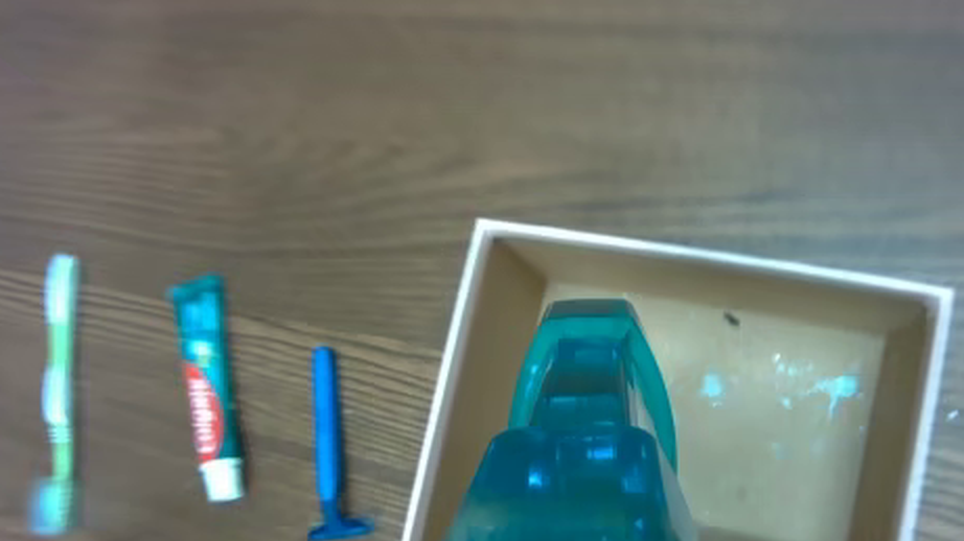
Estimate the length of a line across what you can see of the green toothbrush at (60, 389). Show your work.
Actual size ~ 19.4 cm
Endpoints: (50, 536), (70, 254)
Size in the image = sqrt((70 - 50)**2 + (536 - 254)**2) = 283 px
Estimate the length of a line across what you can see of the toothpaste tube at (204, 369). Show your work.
Actual size ~ 14.4 cm
Endpoints: (195, 280), (219, 500)
Size in the image = sqrt((219 - 195)**2 + (500 - 280)**2) = 221 px
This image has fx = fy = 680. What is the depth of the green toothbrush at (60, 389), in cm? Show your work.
Depth = focal length * actual size / size in the image = 680 * 19.4 / 283 = 46.6 cm
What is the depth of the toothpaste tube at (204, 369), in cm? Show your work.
Depth = focal length * actual size / size in the image = 680 * 14.4 / 221 = 44.3 cm
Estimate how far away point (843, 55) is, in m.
0.36
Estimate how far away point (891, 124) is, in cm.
35.0
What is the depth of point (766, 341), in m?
0.35
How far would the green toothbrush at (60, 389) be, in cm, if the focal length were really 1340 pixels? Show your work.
Depth = focal length * actual size / size in the image = 1340 * 19.4 / 283 = 91.9 cm
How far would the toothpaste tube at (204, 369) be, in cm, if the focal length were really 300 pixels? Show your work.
Depth = focal length * actual size / size in the image = 300 * 14.4 / 221 = 19.5 cm
